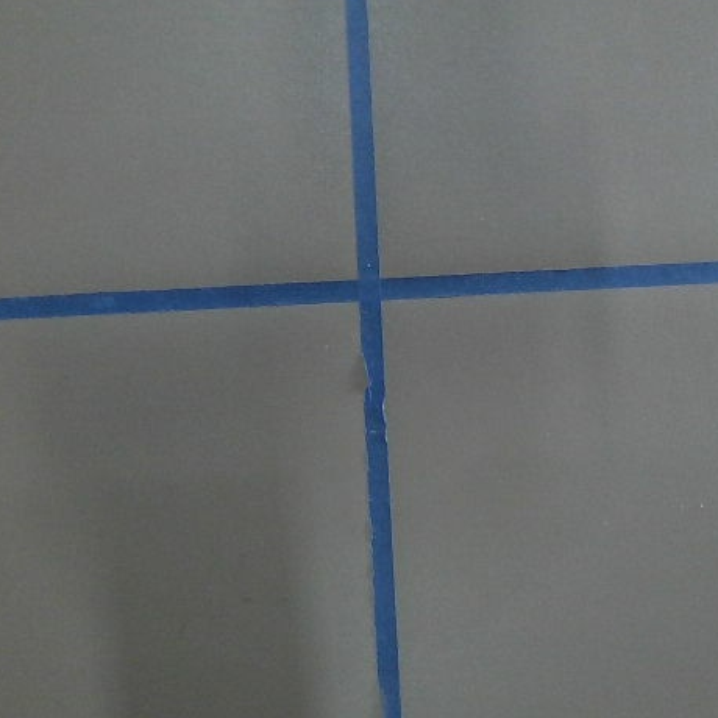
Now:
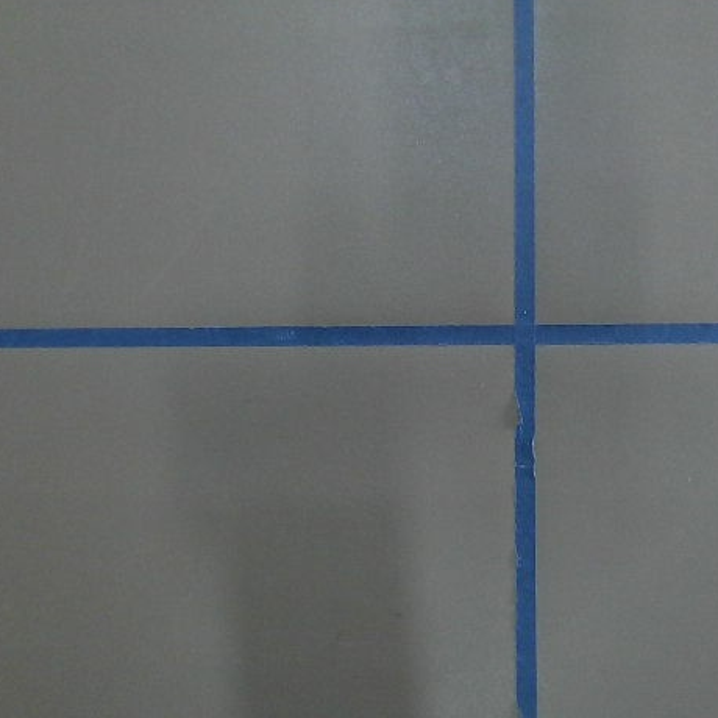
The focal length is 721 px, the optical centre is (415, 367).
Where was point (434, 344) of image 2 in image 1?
[272, 304]
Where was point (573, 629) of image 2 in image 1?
[434, 600]
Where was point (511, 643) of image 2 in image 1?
[370, 620]
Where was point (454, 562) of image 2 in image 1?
[306, 539]
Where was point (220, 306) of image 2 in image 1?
[28, 273]
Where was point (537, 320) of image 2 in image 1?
[382, 274]
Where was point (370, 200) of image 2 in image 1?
[192, 147]
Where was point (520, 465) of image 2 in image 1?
[371, 431]
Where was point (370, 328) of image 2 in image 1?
[200, 290]
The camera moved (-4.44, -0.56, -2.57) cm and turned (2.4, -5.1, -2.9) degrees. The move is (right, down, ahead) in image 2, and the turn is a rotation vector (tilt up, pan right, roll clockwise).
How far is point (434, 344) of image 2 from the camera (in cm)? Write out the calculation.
In image 1: (272, 304)
Lens distortion: small
With the camera's turn undone = (272, 304) rotated by (-2.4, 5.1, 2.9) degrees = (341, 330)
Disparity in x = 341 - 434 = -93 px
Pixels from centre = 341 - 415 = -74 px
Depth = (focal length * move right - pixels from centre * move ahead) / disparity = (721 * (-4.44) - (-74) * (-2.57)) / (-93) = (-3201.24 - 190.18) / (-93) = -3391.42 / (-93) = 36.5 cm
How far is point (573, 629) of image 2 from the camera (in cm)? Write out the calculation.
In image 1: (434, 600)
Lens distortion: small
With the camera's turn undone = (434, 600) rotated by (-2.4, 5.1, 2.9) degrees = (486, 638)
Disparity in x = 486 - 573 = -87 px
Pixels from centre = 486 - 415 = 71 px
Depth = (focal length * move right - pixels from centre * move ahead) / disparity = (721 * (-4.44) - 71 * (-2.57)) / (-87) = (-3201.24 - (-182.47)) / (-87) = -3018.77 / (-87) = 34.7 cm
